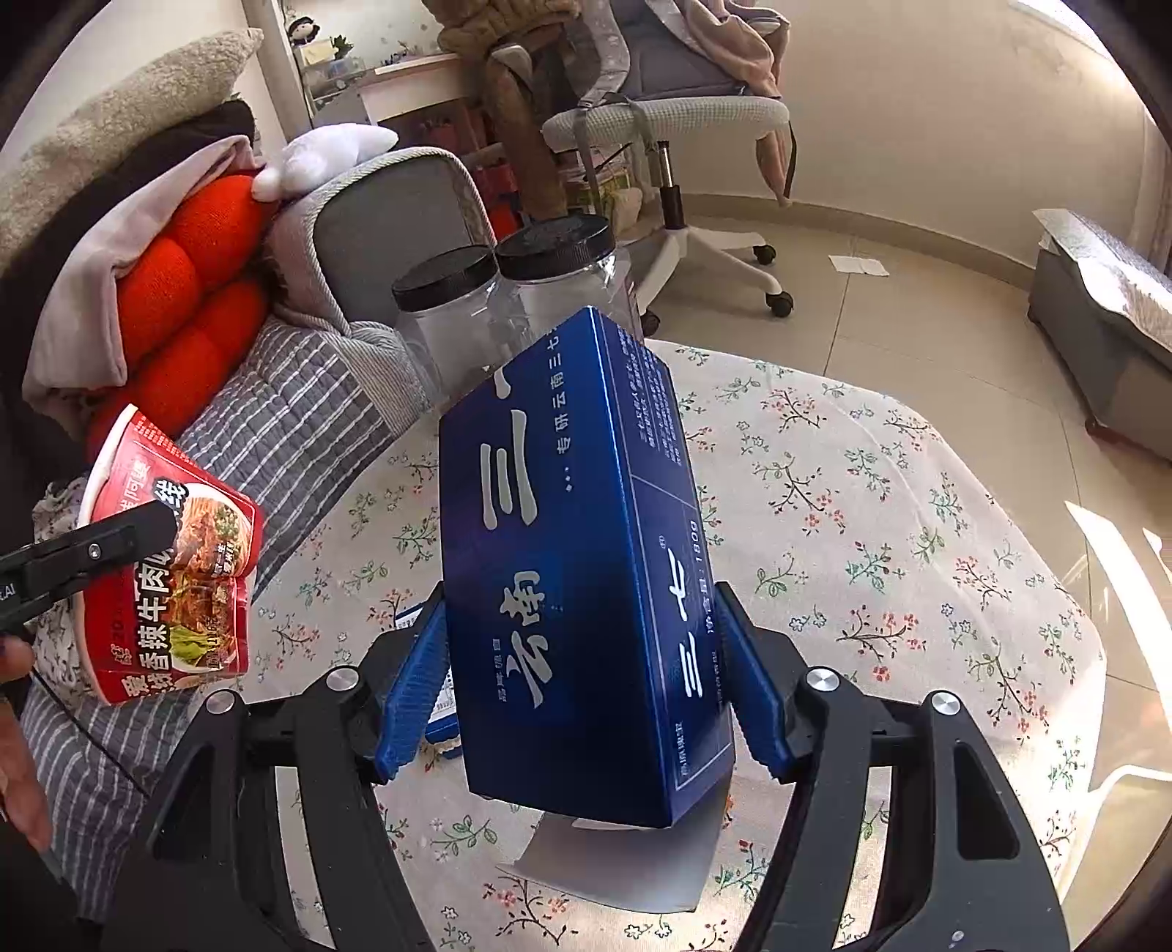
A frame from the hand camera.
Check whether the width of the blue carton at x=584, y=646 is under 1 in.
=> no
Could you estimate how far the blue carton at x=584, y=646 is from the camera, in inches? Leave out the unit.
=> 3.0
